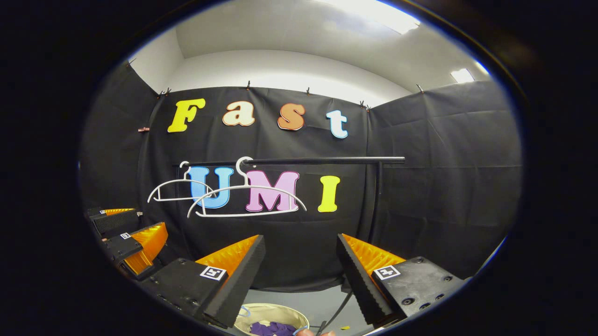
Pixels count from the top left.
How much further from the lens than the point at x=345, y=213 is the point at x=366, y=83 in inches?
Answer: 19.5 in
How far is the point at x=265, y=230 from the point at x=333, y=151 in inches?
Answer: 31.0 in
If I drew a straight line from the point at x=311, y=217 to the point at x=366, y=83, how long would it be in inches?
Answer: 78.9 in
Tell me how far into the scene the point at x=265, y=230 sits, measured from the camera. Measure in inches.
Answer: 34.3 in
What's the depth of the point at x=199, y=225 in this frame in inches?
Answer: 30.0 in
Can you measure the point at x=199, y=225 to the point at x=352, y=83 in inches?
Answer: 88.3 in
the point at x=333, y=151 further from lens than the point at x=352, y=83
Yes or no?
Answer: no
